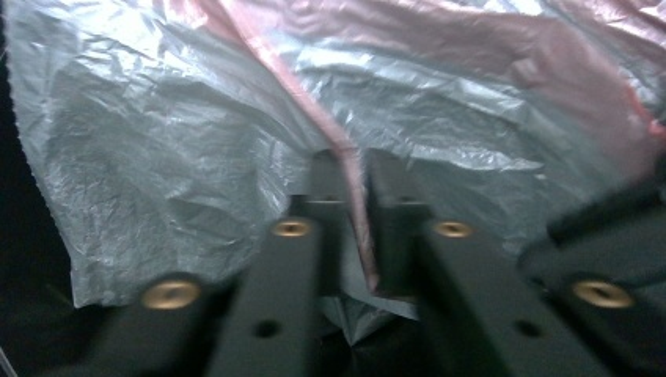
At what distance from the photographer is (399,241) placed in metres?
0.081

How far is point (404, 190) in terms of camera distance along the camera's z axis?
87 mm

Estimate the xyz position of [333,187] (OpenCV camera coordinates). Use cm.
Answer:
(0.0, 0.0, 8.9)

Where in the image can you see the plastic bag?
(197, 134)

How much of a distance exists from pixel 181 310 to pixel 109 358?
1.2 cm

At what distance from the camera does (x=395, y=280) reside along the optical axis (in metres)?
0.081

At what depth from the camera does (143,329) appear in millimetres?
53

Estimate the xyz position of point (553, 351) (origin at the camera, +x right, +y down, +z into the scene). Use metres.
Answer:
(0.029, 0.021, 0.044)

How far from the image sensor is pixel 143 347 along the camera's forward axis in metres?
0.050

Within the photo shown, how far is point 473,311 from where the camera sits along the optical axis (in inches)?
2.00

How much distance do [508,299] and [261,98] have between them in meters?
0.114

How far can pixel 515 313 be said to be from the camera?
0.165 feet

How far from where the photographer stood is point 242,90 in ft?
0.447
